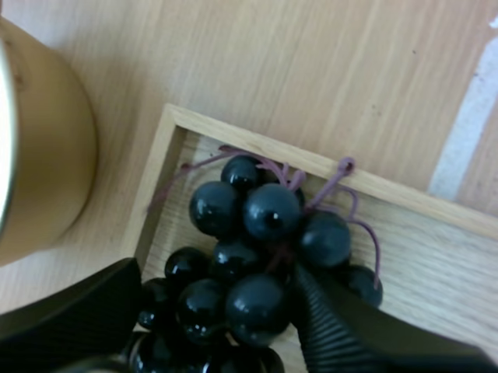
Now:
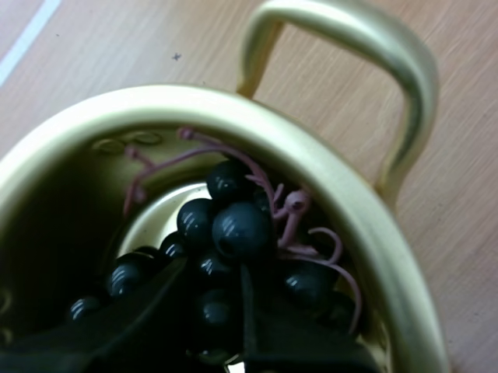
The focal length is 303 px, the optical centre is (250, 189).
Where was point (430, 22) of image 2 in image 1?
out of view
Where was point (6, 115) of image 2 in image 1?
out of view
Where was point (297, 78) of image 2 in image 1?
out of view
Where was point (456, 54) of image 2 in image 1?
out of view
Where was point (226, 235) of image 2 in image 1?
moved
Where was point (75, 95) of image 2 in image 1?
out of view
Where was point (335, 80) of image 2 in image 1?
out of view
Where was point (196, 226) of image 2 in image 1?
moved
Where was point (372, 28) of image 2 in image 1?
out of view
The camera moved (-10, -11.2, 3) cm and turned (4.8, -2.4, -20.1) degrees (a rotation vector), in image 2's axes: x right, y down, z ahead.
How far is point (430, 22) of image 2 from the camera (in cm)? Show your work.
Match in image 1: out of view, so can't triangulate
Depth by eye ≈ 14.4 cm
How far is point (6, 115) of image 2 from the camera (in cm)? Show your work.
Match in image 1: out of view, so can't triangulate
Depth by eye ≈ 20.3 cm
